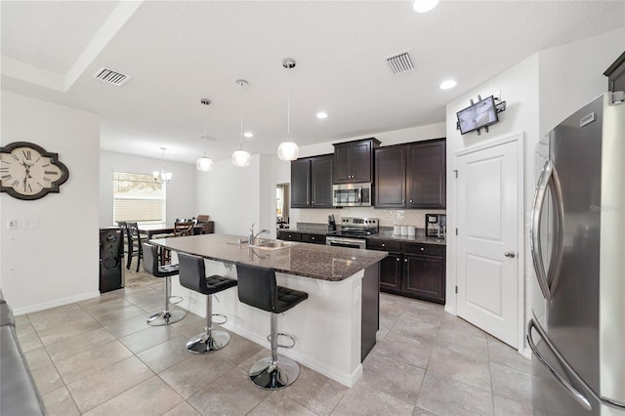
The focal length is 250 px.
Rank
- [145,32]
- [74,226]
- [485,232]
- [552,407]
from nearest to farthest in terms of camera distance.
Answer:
[552,407] < [145,32] < [485,232] < [74,226]

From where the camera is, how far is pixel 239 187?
6.78m

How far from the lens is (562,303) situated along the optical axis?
1148mm

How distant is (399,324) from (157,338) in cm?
266

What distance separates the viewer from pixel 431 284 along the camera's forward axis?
11.4 feet

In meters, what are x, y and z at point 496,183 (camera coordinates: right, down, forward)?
(1.97, -0.27, 2.63)

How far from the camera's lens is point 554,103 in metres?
2.17

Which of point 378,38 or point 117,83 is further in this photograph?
point 117,83

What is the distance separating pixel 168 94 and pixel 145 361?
9.60 ft

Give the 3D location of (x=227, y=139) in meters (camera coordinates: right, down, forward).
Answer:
(-1.78, -1.44, 5.12)

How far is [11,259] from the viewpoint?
3.05 metres

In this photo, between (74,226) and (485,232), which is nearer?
(485,232)

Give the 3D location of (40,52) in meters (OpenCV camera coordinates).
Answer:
(-2.81, -1.61, 2.54)

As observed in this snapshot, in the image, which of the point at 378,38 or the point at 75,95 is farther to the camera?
the point at 75,95

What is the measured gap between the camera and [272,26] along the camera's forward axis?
1.89m

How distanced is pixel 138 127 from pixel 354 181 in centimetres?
401

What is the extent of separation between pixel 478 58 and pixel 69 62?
427 centimetres

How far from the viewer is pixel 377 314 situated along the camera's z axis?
2523 millimetres

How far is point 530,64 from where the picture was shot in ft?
7.47

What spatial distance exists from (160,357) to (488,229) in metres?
3.54

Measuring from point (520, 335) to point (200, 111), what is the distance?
15.4 ft

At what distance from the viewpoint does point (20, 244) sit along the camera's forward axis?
311 centimetres

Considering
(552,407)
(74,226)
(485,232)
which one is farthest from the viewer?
(74,226)
